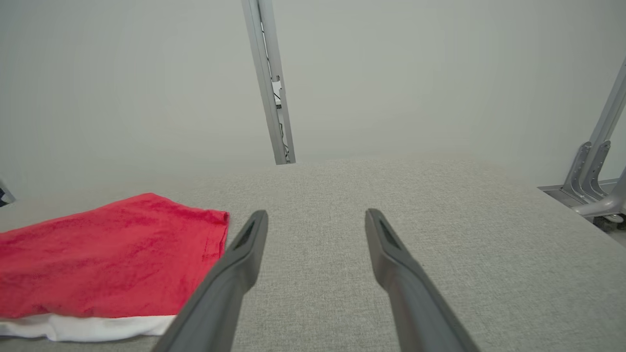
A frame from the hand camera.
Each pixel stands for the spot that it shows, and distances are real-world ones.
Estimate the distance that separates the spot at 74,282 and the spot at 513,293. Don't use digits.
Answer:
Thirty-eight centimetres
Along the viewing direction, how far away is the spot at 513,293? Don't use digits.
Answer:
Twenty centimetres
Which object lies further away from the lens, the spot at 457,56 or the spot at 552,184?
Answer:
The spot at 552,184
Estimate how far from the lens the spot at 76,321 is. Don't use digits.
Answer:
Twenty centimetres
